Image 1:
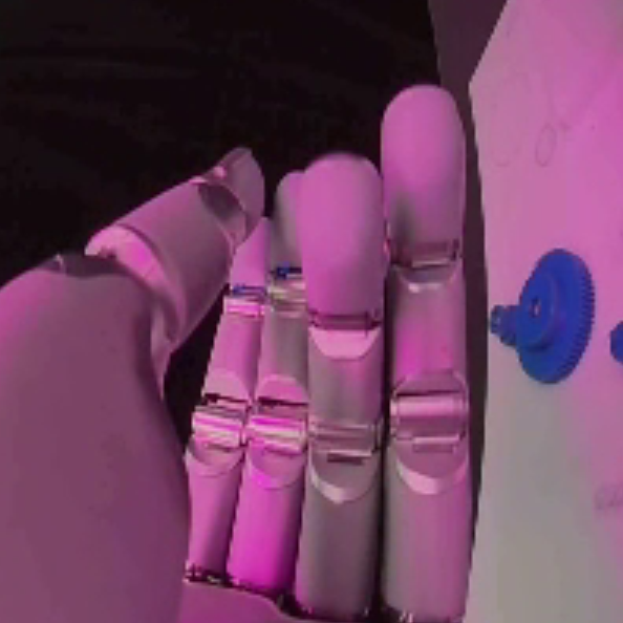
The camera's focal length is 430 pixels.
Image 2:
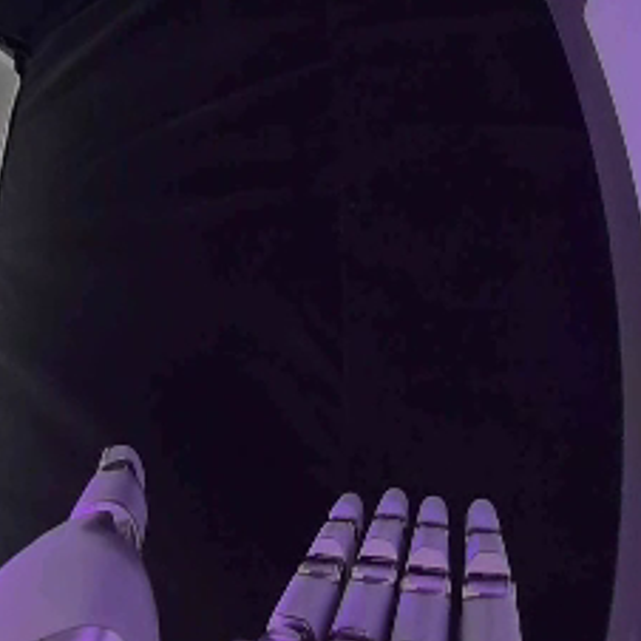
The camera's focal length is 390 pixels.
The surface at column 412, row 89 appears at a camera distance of 27.5 in.
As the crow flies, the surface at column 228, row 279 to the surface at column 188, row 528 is 16.2 in.
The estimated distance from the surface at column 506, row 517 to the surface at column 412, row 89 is 24.2 in.
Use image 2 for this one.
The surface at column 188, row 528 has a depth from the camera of 26.7 in.
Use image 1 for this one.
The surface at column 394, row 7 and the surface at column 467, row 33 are 23.2 in apart.
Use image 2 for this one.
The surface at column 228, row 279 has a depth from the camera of 29.3 in.
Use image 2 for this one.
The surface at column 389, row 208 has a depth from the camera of 26.5 in.
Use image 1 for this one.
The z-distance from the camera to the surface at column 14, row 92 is 28.7 in.
